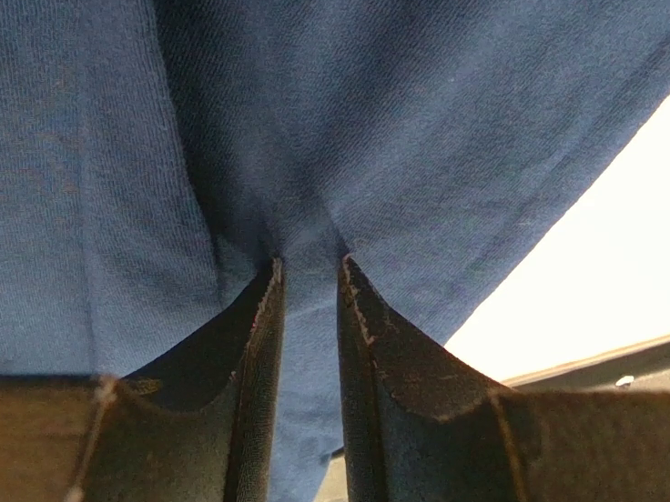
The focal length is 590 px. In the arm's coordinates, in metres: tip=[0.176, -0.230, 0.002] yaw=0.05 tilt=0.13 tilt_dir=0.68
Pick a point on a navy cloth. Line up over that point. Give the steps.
Navy cloth: at (110, 77)
Spot straight below the gripper: (308, 269)
Error right in the picture ≈ -0.036 m
Error up in the picture ≈ 0.060 m
Picture right, in the arm's axes = (cos(yaw), sin(yaw)) = (cos(0.05), sin(0.05)) = (0.999, 0.050)
Picture up, in the arm's axes = (-sin(yaw), cos(yaw)) = (-0.050, 0.999)
Move = error right × picture right + error up × picture up = -0.036 × (0.999, 0.050) + 0.060 × (-0.050, 0.999) = (-0.039, 0.058) m
Target = tip + move = (0.176, -0.230) + (-0.039, 0.058) = (0.137, -0.172) m
Length of the move = √((-0.039)² + 0.058²) = 0.070 m
Lined up before moving (within 0.02 m)? 0.070 ≥ 0.02, so no
